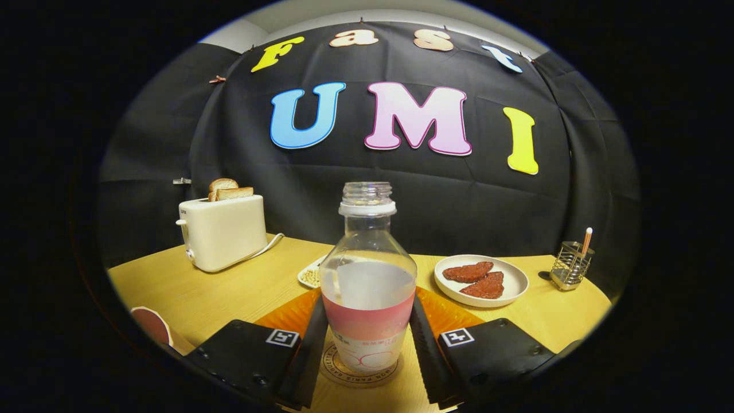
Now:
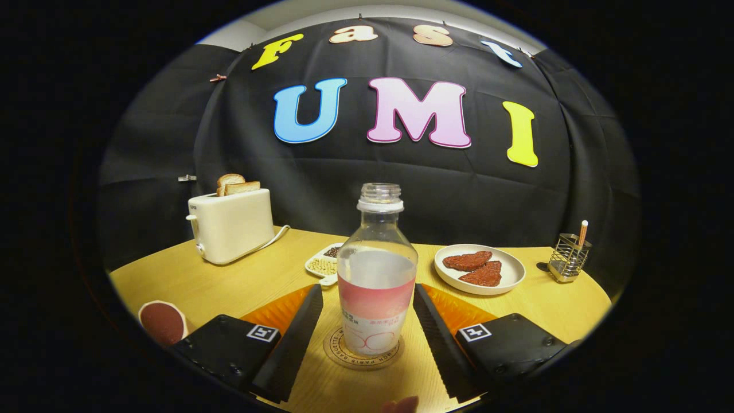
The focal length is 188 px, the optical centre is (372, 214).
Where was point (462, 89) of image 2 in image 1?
[462, 95]
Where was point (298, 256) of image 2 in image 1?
[291, 266]
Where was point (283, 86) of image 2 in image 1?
[281, 90]
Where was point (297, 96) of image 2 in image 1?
[295, 100]
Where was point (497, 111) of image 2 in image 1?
[497, 117]
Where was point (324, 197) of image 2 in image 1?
[320, 204]
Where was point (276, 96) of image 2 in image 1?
[274, 100]
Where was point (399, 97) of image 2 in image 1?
[399, 103]
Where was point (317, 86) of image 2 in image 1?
[316, 90]
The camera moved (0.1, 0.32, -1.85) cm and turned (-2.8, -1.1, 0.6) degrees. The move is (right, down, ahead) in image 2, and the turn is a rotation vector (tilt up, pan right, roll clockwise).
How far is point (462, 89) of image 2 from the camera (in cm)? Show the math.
In image 1: (462, 95)
Lens distortion: too large to triangulate
Estimated depth ≈ 44.4 cm
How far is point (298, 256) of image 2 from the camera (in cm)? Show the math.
In image 1: (291, 266)
Lens distortion: too large to triangulate
Estimated depth ≈ 35.9 cm
